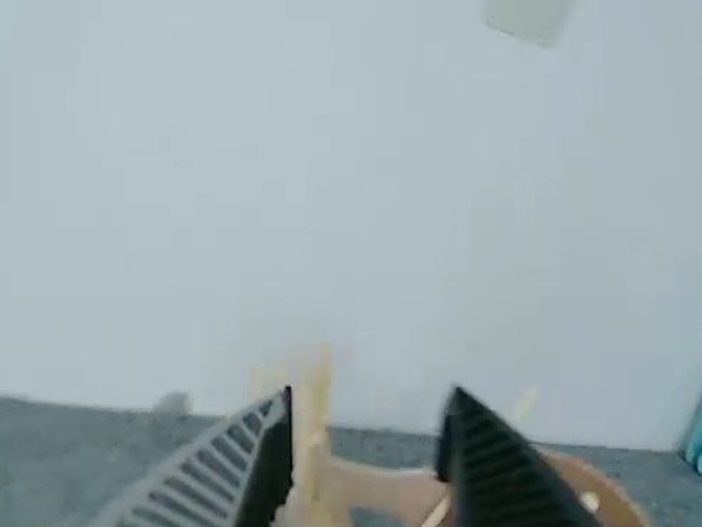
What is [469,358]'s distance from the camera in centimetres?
53.6

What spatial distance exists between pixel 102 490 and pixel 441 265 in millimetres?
283

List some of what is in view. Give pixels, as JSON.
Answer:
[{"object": "basket", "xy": [368, 524]}]

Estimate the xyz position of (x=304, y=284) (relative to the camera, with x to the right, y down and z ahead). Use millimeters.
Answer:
(-35, 16, 484)

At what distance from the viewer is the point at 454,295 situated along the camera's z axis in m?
0.508

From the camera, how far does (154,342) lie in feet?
1.574

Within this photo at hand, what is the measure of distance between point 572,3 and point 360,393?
0.324 metres

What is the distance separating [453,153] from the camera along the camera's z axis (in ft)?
1.495

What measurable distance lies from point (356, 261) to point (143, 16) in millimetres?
212

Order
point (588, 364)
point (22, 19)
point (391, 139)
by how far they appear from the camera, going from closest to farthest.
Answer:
point (22, 19)
point (391, 139)
point (588, 364)

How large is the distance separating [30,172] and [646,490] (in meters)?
0.519

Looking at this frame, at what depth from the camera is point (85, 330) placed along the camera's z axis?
463mm

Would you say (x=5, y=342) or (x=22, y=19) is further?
(x=5, y=342)

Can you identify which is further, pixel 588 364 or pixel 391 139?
pixel 588 364

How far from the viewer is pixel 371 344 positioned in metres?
0.517

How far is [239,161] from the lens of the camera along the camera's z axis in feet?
1.421

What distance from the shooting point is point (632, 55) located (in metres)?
0.434

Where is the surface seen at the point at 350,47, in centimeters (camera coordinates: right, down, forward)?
(0.0, -13.4, 41.2)
